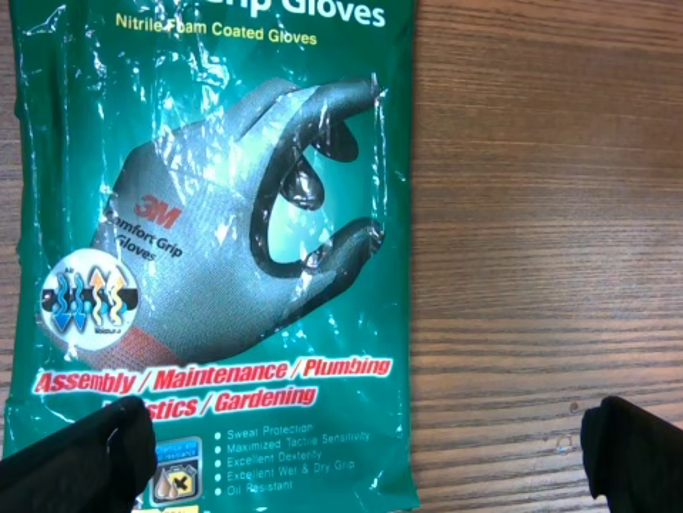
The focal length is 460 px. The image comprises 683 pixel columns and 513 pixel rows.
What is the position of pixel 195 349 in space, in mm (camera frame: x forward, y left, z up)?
(156, 48, -31)

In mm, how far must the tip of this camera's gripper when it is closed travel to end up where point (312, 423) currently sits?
75

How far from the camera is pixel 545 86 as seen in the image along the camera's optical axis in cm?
19.6

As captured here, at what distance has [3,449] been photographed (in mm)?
153

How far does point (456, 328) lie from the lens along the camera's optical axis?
0.189 m

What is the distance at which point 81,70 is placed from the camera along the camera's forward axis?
15.0 cm

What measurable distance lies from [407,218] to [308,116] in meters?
0.053

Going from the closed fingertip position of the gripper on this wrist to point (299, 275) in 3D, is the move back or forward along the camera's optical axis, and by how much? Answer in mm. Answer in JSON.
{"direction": "forward", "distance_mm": 68}

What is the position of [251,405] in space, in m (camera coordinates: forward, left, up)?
(0.159, 0.030, -0.051)

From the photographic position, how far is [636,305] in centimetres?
20.4

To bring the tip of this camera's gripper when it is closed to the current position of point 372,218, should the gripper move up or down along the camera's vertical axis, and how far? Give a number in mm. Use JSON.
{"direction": "up", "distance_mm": 48}

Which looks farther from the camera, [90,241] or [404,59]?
[404,59]

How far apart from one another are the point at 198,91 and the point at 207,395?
0.328ft

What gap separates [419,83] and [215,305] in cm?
11.8

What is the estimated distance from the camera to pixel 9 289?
0.163 metres

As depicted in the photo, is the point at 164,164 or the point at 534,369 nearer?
the point at 164,164

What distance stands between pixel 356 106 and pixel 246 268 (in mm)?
69

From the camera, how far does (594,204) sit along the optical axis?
0.658 feet

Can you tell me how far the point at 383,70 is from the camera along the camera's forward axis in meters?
0.168

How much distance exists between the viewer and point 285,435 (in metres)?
0.161

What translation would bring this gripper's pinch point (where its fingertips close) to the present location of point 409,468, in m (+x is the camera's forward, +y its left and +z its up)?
(0.080, -0.020, -0.047)

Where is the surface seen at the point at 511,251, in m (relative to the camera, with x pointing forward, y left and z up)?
(0.194, -0.073, 0.002)

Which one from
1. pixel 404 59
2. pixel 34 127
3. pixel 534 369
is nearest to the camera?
pixel 34 127

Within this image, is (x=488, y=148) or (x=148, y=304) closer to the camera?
(x=148, y=304)

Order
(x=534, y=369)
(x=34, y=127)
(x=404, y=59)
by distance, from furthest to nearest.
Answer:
(x=534, y=369) → (x=404, y=59) → (x=34, y=127)

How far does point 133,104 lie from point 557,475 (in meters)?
0.223

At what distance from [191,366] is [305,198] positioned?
0.222 ft
